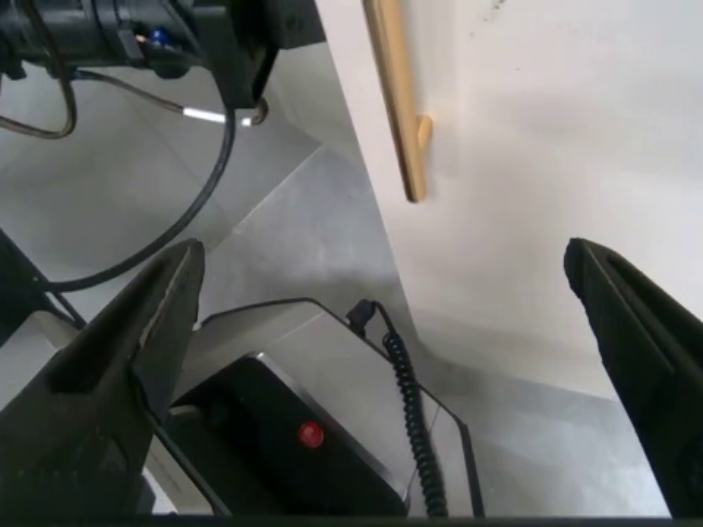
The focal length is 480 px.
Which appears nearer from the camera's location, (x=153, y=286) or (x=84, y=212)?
(x=153, y=286)

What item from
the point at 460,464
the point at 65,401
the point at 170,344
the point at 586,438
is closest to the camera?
the point at 65,401

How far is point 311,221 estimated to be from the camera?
94.8 cm

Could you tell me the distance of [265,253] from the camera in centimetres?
94.1

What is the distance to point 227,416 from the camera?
21.53 inches

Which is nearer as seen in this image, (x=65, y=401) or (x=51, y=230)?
(x=65, y=401)

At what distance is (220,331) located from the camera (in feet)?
1.862

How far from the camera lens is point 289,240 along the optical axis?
94.1 cm

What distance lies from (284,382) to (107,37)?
396mm

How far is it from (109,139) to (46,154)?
0.276ft

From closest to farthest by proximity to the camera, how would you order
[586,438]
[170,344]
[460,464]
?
[170,344] < [460,464] < [586,438]

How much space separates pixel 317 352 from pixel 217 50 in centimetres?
39.0

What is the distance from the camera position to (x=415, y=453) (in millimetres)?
489

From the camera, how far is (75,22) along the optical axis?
26.2 cm

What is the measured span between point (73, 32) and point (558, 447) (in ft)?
2.429

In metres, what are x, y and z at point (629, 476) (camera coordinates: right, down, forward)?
(0.383, 0.295, 0.658)

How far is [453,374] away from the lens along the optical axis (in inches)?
30.39

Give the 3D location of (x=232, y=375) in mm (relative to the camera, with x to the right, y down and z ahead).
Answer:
(-139, 130, 558)

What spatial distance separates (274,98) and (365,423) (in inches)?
23.96

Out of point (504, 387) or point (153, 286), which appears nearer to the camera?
point (153, 286)

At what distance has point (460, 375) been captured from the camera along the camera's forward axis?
768 millimetres

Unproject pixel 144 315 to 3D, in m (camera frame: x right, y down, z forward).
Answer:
(-0.046, 0.012, 0.106)

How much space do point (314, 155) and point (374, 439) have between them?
2.143 feet
